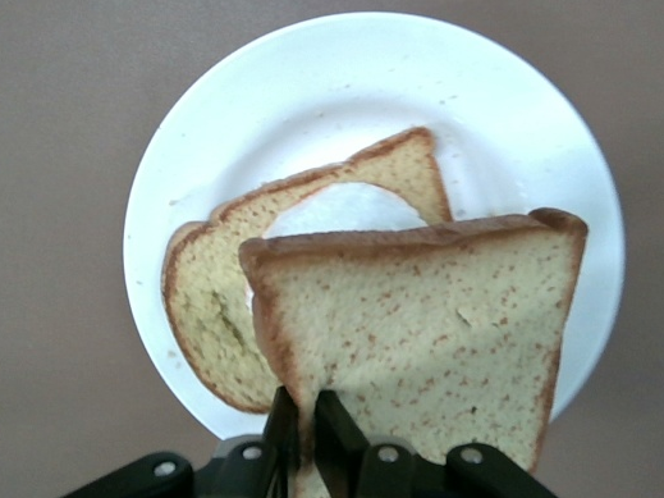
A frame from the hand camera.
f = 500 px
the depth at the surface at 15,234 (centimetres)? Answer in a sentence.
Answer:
That's 27.2 cm.
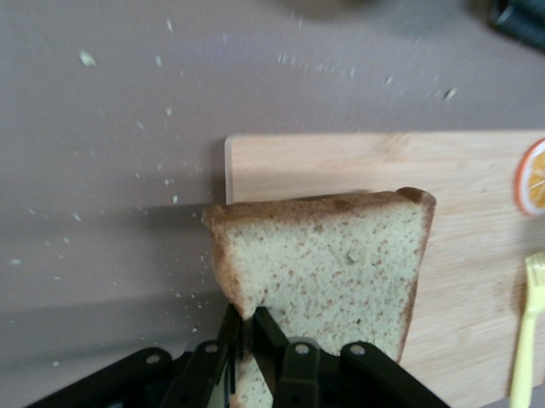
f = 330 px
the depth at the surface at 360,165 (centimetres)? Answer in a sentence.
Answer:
That's 18.9 cm.
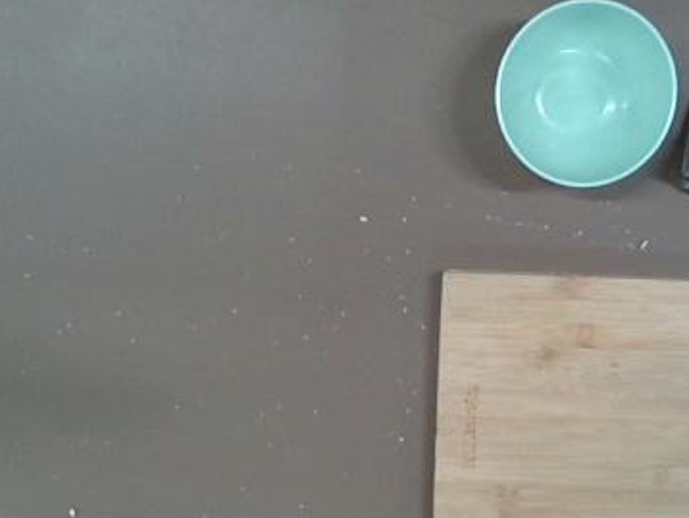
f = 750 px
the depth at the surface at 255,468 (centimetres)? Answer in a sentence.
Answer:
That's 60.2 cm.
